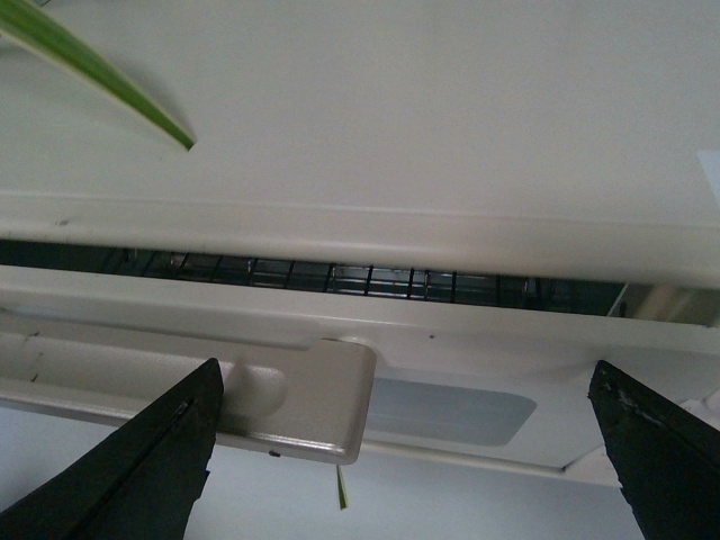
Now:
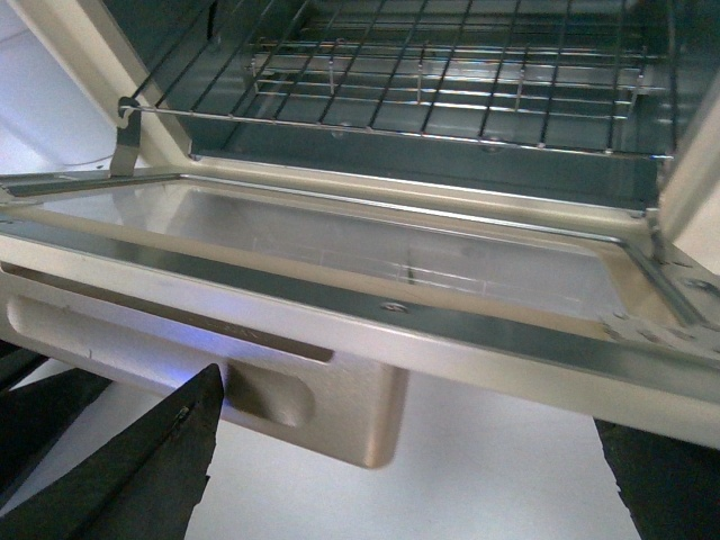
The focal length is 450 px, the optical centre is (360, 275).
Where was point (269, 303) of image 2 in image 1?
moved
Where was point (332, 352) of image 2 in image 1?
moved
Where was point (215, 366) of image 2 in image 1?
on the gripper
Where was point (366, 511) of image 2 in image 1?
out of view
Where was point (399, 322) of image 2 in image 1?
moved
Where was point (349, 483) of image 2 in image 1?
out of view
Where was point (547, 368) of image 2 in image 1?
moved
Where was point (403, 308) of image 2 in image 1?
moved
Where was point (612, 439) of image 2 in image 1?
on the gripper
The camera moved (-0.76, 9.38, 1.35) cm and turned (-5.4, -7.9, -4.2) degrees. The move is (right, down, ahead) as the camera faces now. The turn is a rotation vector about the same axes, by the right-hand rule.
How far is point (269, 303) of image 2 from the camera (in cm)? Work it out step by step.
In image 1: it moved, so can't triangulate
Estimated depth ≈ 8.8 cm
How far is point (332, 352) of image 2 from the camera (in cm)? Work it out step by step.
In image 1: it moved, so can't triangulate
Estimated depth ≈ 9.3 cm
